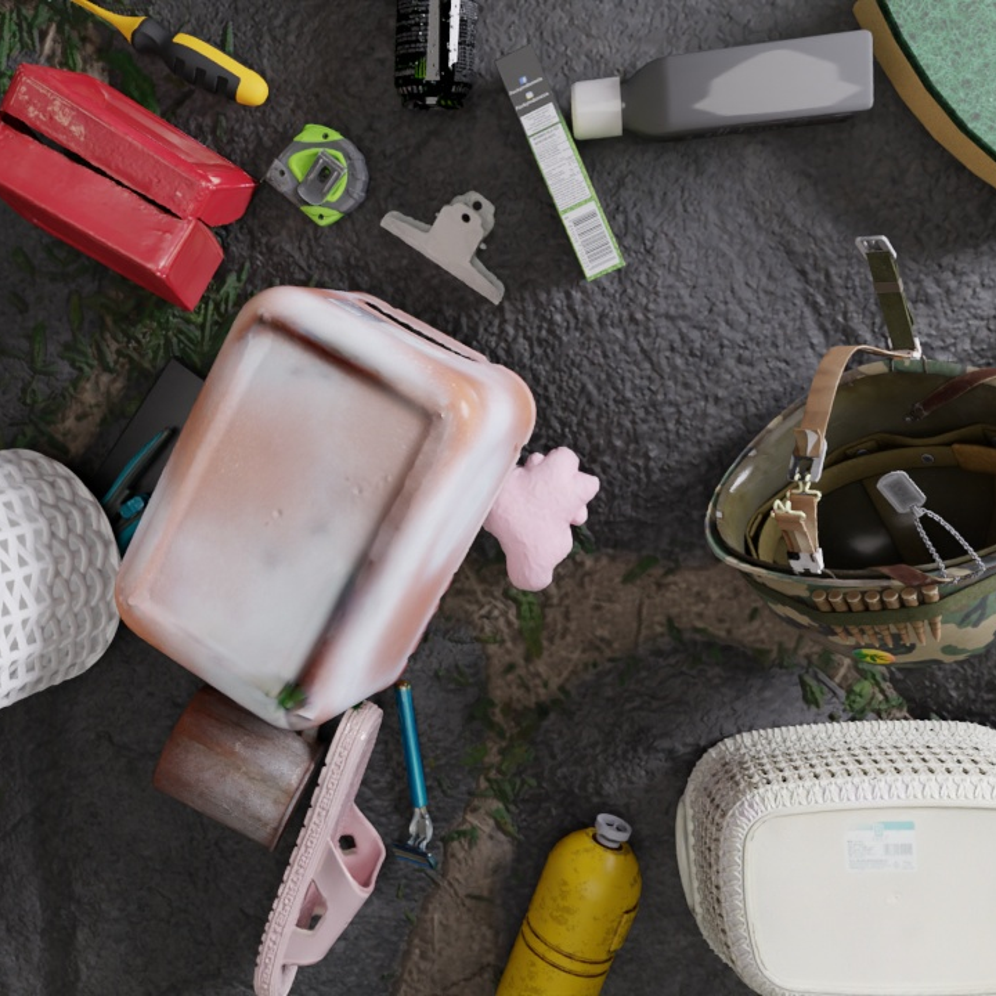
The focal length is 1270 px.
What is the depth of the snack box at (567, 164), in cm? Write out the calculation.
Edge pixels: (513, 51), (606, 274)
Physical size ≈ 15.7 cm
Size in the image = sqrt((606 - 513)^2 + (274 - 51)^2) = 242 px
Depth = focal length * physical size / size in the image = 1270 * 15.7 / 242 = 82.4 cm
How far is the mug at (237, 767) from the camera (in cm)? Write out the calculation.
Edge pixels: (171, 731), (300, 796)
Physical size ≈ 10.8 cm
Size in the image = sqrt((300 - 171)^2 + (796 - 731)^2) = 144 px
Depth = focal length * physical size / size in the image = 1270 * 10.8 / 144 = 95.2 cm
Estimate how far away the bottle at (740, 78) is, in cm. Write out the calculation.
Edge pixels: (569, 109), (874, 69)
Physical size ≈ 19.3 cm
Size in the image = sqrt((874 - 569)^2 + (109 - 69)^2) = 308 px
Depth = focal length * physical size / size in the image = 1270 * 19.3 / 308 = 79.6 cm
